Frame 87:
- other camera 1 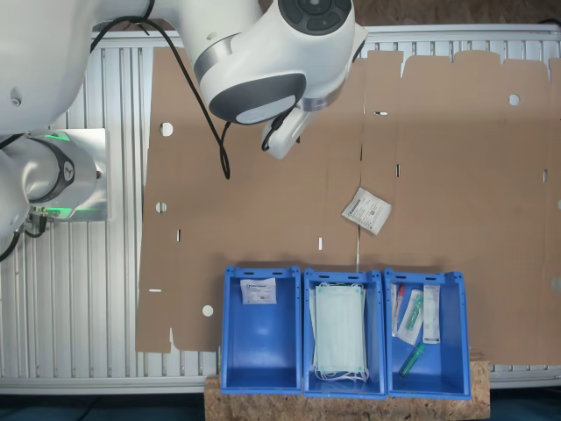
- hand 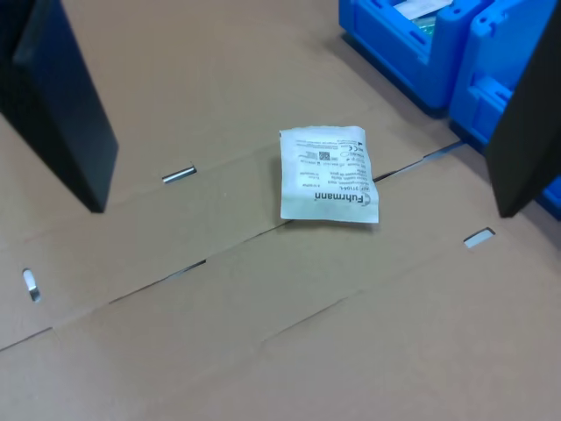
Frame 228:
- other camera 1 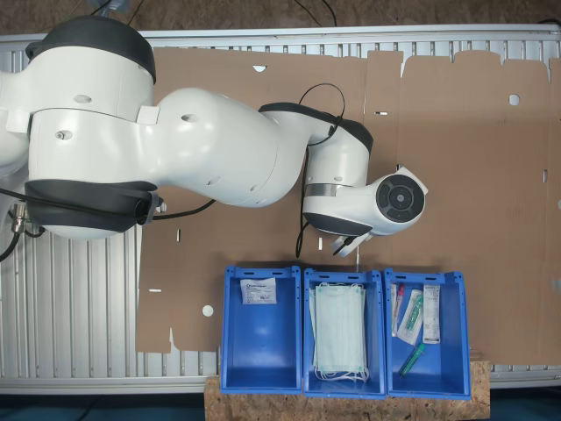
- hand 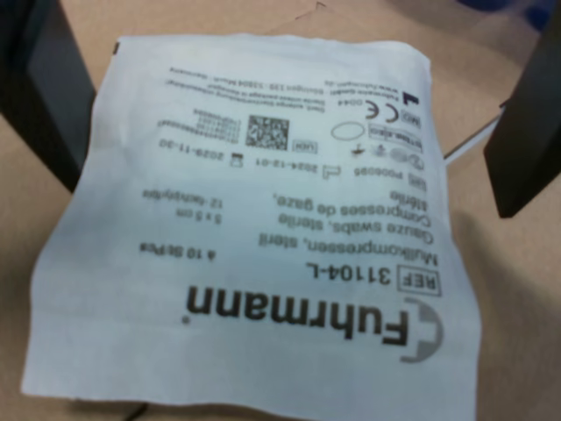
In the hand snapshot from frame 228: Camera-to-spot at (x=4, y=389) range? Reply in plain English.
Roughly 0.100 metres from the viewpoint.
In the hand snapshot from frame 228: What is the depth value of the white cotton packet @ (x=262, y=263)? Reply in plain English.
Roughly 0.089 metres.
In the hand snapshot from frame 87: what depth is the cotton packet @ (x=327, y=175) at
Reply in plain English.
Roughly 0.400 metres from the viewpoint.
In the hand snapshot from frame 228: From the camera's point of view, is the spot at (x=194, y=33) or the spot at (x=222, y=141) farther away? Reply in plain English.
Looks like the spot at (x=194, y=33).
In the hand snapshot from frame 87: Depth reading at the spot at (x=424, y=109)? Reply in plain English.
The camera is 0.501 metres from the spot at (x=424, y=109).
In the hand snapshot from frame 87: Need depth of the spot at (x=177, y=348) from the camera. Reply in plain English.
About 0.333 metres from the camera.
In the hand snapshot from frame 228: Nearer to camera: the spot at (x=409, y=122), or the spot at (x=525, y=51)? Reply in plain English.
Going with the spot at (x=409, y=122).
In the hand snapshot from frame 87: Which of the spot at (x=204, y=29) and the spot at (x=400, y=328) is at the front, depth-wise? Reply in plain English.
The nearer one is the spot at (x=400, y=328).
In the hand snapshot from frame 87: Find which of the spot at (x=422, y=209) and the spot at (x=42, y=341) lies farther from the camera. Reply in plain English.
The spot at (x=422, y=209), by depth.
